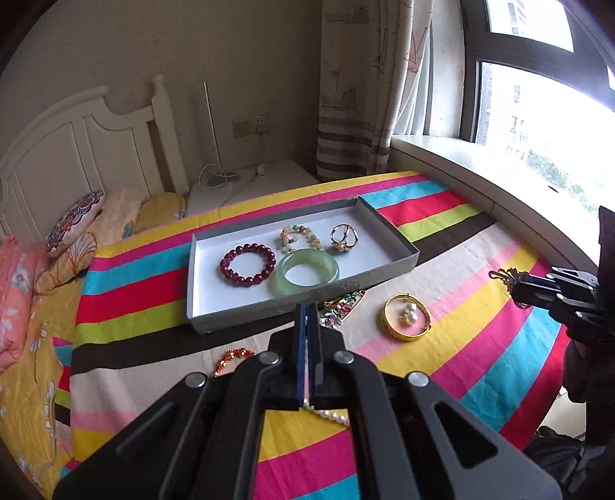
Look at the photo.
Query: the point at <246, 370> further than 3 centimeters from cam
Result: yes
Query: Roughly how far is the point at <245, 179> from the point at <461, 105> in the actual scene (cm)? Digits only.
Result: 98.3
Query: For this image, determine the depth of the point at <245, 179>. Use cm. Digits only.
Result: 95.6
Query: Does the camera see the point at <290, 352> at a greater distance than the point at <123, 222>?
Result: no
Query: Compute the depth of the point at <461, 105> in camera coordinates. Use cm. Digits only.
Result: 68.1
